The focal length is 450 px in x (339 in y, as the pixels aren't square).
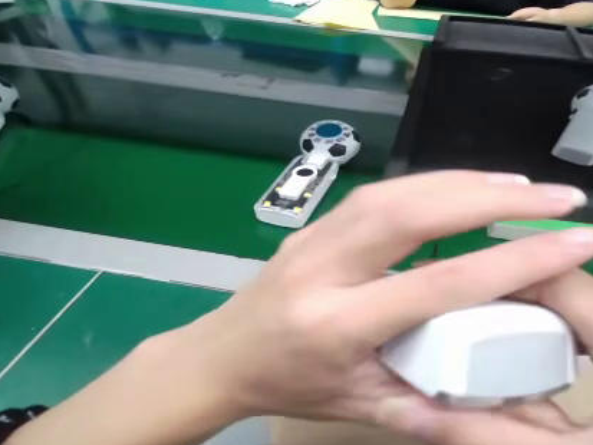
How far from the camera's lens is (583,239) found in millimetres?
105

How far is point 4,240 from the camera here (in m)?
0.423

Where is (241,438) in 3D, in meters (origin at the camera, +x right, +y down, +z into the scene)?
(-0.027, 0.153, 0.261)

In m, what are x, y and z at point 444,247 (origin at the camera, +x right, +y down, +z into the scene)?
(0.136, 0.030, 0.391)

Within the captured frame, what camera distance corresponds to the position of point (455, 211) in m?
0.113

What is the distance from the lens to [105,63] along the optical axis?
0.720 m

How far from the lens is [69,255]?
1.326ft

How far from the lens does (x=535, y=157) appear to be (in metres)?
0.441

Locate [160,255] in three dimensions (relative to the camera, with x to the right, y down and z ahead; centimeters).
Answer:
(-11.3, 3.6, 41.2)

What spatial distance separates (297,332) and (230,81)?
66.9cm

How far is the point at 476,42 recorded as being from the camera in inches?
29.07

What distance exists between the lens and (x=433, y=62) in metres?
0.621

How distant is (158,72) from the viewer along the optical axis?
724 mm
